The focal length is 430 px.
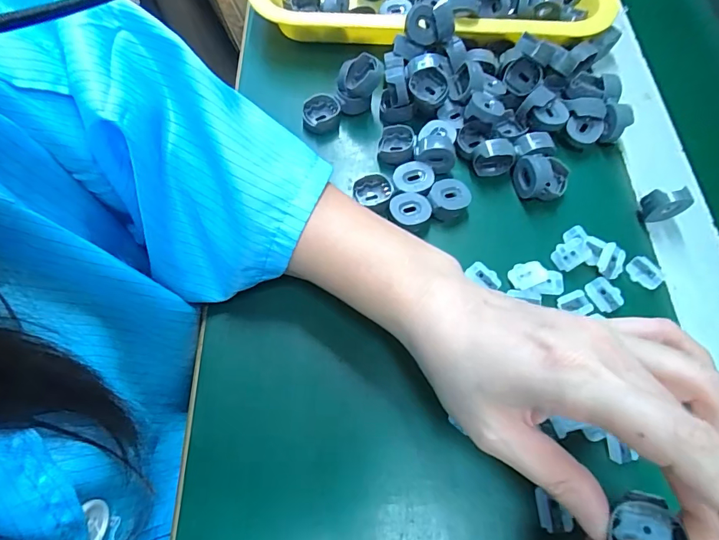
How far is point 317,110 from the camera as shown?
1.093 ft

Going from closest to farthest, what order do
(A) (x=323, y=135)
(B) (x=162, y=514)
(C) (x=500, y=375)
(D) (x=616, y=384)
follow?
(D) (x=616, y=384)
(C) (x=500, y=375)
(B) (x=162, y=514)
(A) (x=323, y=135)

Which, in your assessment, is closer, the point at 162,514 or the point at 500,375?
the point at 500,375

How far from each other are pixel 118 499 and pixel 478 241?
256 mm

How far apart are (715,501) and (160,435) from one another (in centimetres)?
25.6

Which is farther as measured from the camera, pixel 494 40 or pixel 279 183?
pixel 494 40

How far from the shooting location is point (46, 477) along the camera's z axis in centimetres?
16.4

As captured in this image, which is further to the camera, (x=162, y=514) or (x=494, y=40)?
(x=494, y=40)

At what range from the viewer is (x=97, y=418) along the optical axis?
0.603ft

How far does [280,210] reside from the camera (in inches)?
8.75

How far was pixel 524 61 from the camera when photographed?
328mm

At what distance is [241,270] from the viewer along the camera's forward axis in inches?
9.43

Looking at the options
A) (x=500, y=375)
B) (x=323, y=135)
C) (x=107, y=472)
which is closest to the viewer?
(x=500, y=375)

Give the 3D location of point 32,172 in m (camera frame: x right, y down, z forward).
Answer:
(-0.139, -0.042, 0.183)

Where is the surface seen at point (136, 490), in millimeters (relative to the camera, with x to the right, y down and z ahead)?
(-107, 106, 206)

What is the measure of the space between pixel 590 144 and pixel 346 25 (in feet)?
0.684

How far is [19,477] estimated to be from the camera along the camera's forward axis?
15.6 centimetres

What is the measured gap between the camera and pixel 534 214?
0.308 metres

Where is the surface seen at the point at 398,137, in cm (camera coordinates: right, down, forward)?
(2.9, -9.8, 31.9)

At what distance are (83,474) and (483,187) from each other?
0.947 feet

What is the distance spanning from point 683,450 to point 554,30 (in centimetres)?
32.8

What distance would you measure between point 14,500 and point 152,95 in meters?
0.188

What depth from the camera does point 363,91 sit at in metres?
0.322
